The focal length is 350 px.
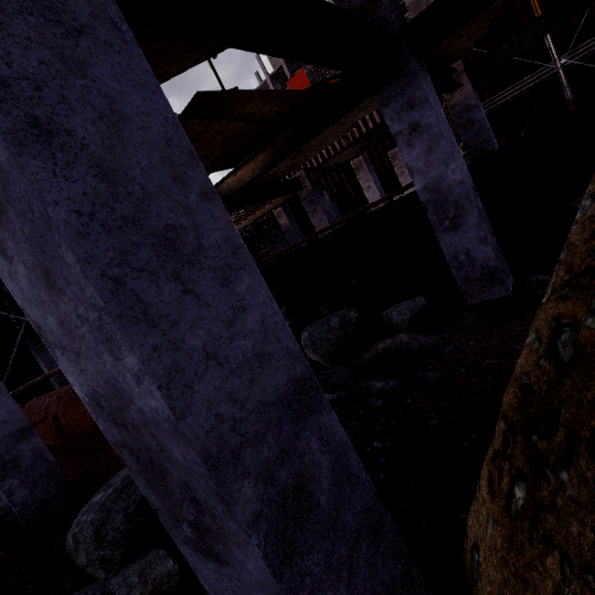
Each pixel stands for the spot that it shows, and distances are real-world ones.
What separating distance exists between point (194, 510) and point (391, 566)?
3.06 feet

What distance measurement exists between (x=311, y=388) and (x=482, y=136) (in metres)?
9.47

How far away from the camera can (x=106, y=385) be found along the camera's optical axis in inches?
46.6

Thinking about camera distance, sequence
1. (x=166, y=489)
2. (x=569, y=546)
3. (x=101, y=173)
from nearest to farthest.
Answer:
(x=101, y=173), (x=166, y=489), (x=569, y=546)

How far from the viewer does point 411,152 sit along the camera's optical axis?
503 cm

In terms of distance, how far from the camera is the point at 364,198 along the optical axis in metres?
23.7

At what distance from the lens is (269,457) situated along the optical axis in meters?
1.22

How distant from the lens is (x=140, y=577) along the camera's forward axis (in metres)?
2.61

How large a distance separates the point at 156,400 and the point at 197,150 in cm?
482

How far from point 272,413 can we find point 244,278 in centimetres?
51

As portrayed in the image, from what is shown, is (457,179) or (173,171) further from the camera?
(457,179)

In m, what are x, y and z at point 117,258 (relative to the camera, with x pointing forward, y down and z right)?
(1.02, -0.11, -0.52)

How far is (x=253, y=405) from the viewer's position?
123cm

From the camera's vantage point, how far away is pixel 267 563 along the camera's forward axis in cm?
110

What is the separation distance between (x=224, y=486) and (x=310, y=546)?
17.5 inches

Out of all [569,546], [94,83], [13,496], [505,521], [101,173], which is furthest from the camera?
[13,496]

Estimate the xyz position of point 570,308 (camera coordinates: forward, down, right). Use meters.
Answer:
(1.52, 0.05, 1.17)

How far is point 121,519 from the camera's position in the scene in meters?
2.90

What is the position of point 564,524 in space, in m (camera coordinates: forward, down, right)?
(1.44, 0.93, 1.09)

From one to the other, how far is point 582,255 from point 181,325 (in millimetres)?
1697

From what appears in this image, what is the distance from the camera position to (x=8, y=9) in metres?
0.99

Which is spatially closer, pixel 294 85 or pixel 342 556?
pixel 342 556

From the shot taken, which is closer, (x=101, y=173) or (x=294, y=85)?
(x=101, y=173)
